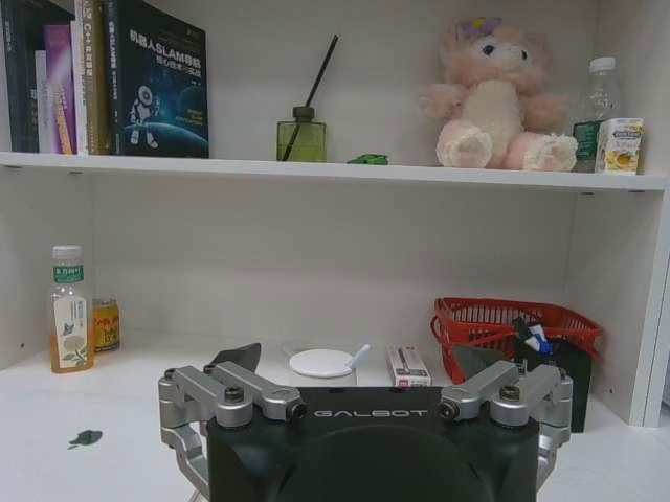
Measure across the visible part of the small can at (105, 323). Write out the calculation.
True span: about 9.6 cm
Opposite edges: (105, 298), (107, 350)
Apparent span = sqrt((107 - 105)^2 + (350 - 298)^2) = 52 px
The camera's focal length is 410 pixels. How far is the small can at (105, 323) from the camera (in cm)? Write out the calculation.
Distance from the camera = focal length * true span / apparent span = 410 * 9.6 / 52 = 75.7 cm
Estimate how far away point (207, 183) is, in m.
0.810
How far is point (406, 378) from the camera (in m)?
0.654
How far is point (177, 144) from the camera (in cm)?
73.4
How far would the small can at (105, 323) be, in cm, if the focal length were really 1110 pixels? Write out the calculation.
Distance from the camera = focal length * true span / apparent span = 1110 * 9.6 / 52 = 204.9 cm
